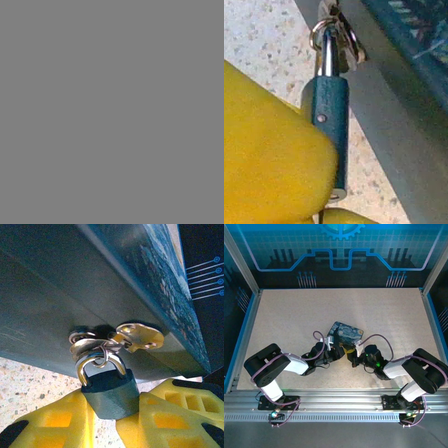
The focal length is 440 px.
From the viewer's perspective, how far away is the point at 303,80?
7.38 inches

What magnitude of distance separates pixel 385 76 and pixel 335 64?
0.053 ft

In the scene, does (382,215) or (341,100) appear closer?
(341,100)

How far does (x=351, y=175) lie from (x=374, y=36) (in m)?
0.086

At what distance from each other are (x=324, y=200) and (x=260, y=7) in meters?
0.158

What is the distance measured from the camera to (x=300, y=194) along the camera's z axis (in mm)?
81

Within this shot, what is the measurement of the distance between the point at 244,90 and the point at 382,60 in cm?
2.7

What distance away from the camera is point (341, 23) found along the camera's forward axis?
0.325 ft

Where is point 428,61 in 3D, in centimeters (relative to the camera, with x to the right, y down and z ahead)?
(1.4, -0.8, 6.8)

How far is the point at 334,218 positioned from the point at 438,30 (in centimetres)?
4.1

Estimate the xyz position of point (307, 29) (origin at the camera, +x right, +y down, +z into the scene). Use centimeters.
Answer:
(-1.3, -3.9, 20.2)

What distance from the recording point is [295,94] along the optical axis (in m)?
0.185

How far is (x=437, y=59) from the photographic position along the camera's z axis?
0.221 feet

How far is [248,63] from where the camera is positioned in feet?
0.663

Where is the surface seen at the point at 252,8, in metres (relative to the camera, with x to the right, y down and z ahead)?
(-0.044, -0.054, 0.222)

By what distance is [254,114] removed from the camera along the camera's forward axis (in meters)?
0.073

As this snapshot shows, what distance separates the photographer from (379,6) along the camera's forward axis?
75 mm

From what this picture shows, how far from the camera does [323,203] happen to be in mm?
85
